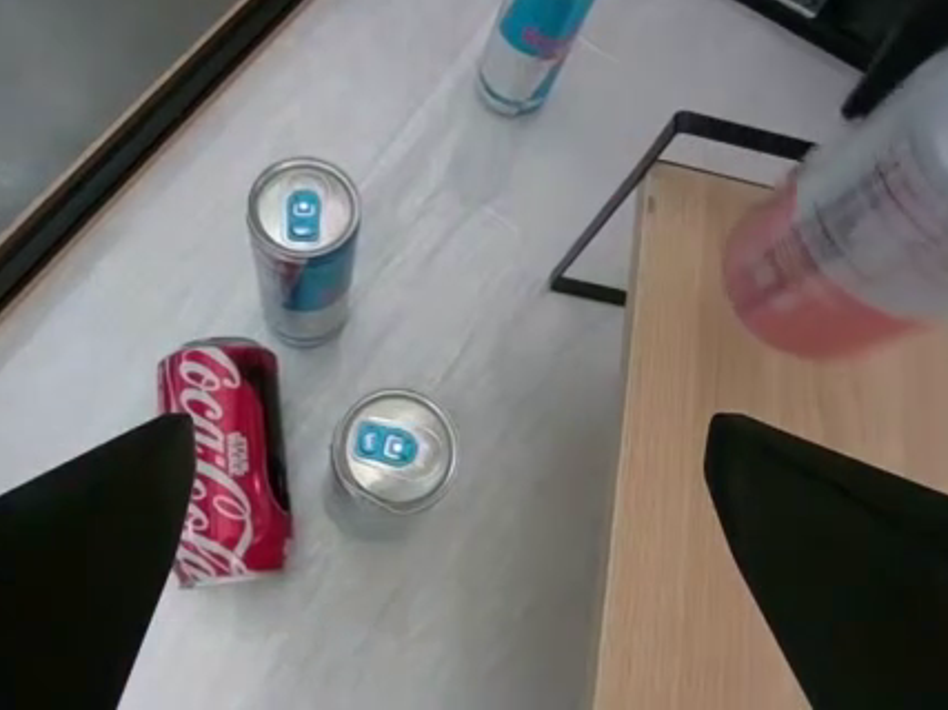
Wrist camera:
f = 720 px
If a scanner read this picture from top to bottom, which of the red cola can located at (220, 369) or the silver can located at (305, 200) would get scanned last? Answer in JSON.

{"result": "the red cola can"}

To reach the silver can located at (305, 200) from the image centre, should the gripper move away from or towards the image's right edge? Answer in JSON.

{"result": "away from"}

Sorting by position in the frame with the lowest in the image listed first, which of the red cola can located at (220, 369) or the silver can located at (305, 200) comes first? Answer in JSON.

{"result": "the red cola can"}

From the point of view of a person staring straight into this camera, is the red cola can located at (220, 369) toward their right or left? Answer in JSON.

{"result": "right"}

